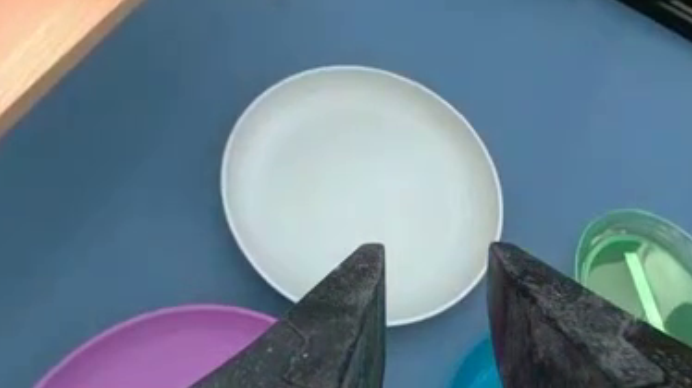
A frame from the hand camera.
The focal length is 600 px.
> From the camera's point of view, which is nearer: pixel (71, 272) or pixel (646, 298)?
Pixel (71, 272)
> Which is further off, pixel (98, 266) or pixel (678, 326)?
Pixel (678, 326)
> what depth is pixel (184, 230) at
38.5 centimetres
